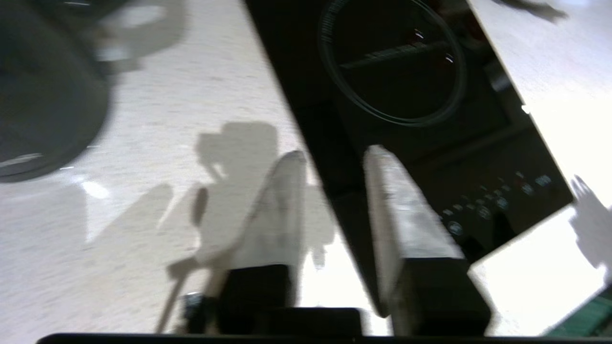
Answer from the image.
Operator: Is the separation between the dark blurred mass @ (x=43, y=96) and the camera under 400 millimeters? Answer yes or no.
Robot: yes
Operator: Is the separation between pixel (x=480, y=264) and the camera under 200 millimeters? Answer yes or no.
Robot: no
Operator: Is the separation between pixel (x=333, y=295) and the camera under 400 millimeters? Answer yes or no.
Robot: yes
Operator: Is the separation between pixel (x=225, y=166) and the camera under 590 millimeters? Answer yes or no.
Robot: yes
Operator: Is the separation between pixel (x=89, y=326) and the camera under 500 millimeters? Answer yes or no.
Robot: yes
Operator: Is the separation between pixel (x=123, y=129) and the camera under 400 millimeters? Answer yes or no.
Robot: yes
